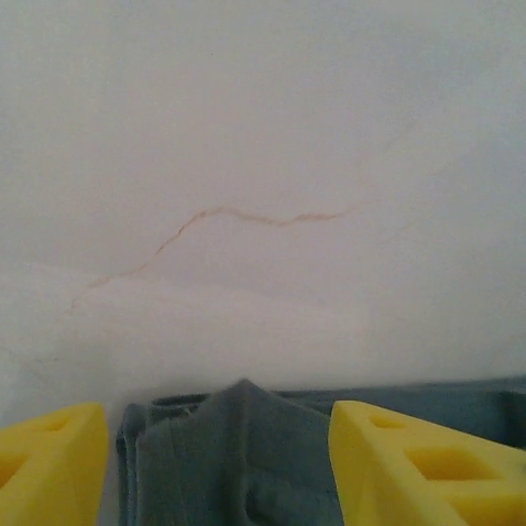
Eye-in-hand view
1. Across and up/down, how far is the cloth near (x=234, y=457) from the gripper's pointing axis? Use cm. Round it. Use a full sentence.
The alignment correction needed for the cloth near (x=234, y=457) in the gripper's own frame is 1 cm to the right and 6 cm down.
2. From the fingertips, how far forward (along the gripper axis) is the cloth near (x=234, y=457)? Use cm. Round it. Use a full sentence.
Counting only the direction the gripper points, the cloth near (x=234, y=457) is ahead of the jaw tips by 4 cm.
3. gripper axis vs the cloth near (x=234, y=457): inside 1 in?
No.
